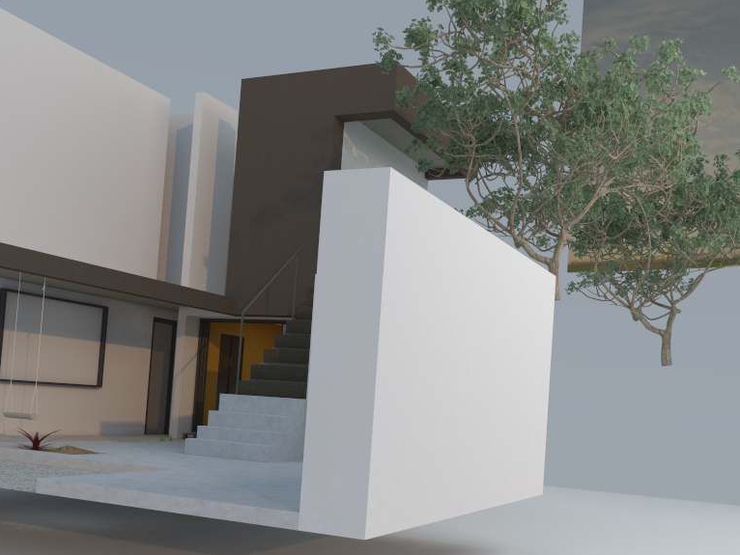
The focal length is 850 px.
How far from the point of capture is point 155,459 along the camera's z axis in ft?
28.8

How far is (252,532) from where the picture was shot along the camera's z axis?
912cm

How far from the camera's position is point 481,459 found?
7116mm

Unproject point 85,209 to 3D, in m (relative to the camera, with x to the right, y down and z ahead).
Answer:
(-4.36, -1.02, 13.47)

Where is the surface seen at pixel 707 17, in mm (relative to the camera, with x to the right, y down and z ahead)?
(8743, -6687, 22603)

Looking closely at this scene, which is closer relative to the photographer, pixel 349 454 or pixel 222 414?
pixel 349 454

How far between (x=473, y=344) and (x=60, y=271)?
5.78 metres

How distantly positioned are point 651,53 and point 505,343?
1820 centimetres

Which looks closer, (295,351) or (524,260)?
(524,260)

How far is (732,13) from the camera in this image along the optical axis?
72.8 feet

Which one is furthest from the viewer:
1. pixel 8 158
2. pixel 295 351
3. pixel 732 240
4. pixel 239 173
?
pixel 732 240

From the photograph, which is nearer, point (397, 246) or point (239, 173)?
point (397, 246)

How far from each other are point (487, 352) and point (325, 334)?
2.14m

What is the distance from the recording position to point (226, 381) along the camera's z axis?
49.9ft

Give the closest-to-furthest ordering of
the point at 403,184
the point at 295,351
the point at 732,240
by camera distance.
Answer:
the point at 403,184 → the point at 295,351 → the point at 732,240

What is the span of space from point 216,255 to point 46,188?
314 centimetres

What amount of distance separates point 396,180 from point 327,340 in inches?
44.4

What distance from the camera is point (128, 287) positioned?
1146 centimetres

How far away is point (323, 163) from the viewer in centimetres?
1314

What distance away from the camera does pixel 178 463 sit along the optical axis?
8.51 meters

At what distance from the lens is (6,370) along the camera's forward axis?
12022 mm

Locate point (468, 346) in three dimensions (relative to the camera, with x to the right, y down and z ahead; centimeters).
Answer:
(79, 55, 680)

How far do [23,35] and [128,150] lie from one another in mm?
2396
